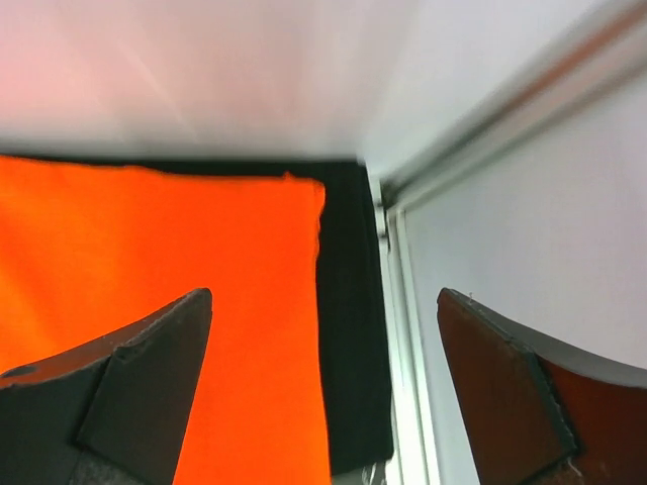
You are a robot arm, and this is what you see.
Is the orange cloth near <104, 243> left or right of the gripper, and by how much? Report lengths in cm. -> Left by 13.6 centimeters.
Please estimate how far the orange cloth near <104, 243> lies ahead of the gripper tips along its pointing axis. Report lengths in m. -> Approximately 0.077 meters.
